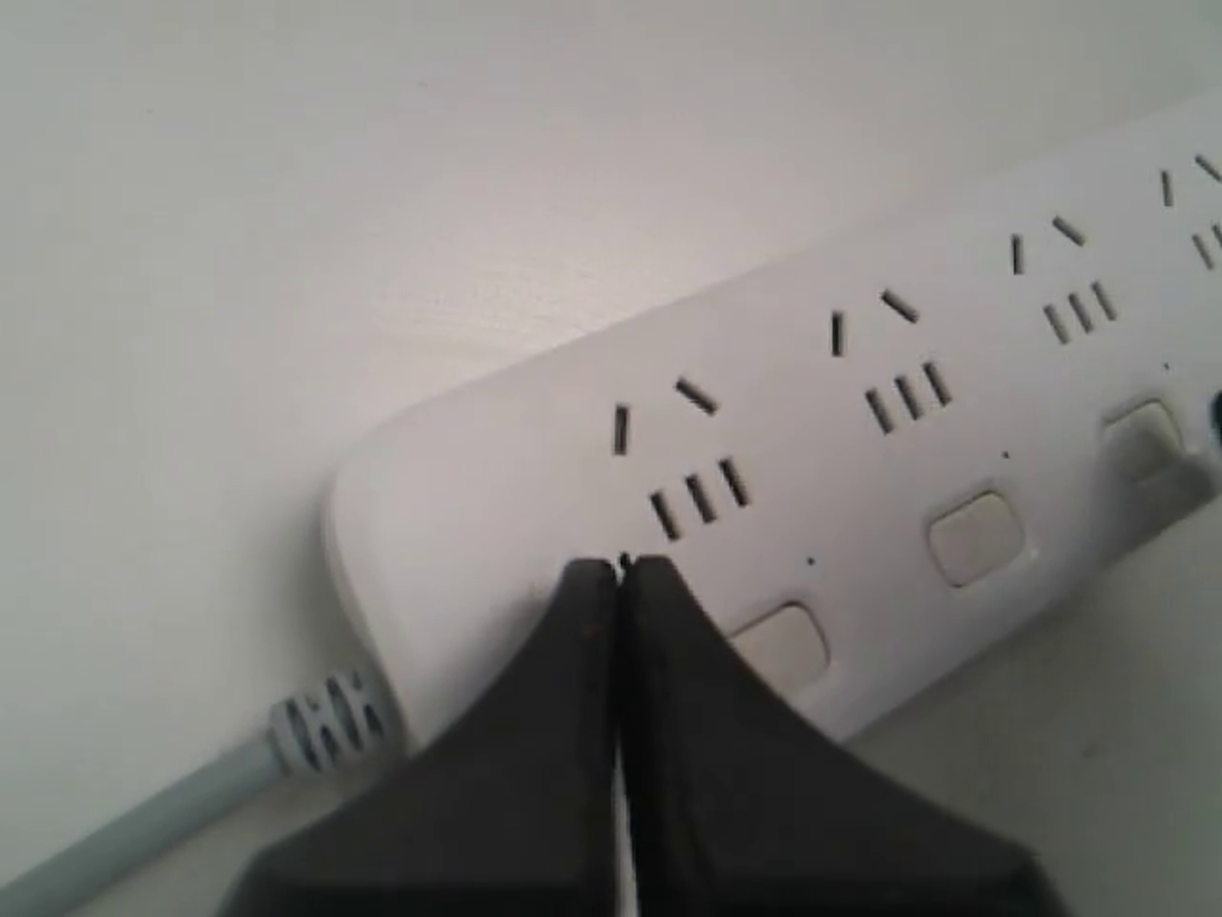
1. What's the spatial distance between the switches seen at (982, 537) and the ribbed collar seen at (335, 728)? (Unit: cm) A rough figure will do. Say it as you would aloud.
eleven centimetres
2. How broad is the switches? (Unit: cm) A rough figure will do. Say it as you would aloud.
one centimetre
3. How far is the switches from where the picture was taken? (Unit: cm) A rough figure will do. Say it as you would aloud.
sixteen centimetres
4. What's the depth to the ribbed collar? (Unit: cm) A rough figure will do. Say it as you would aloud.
thirteen centimetres
